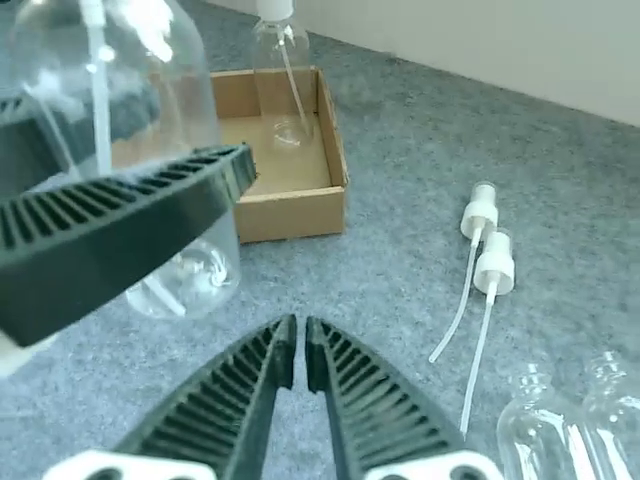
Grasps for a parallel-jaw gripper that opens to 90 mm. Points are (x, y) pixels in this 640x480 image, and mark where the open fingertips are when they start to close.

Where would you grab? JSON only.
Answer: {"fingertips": [[449, 269], [529, 291]]}

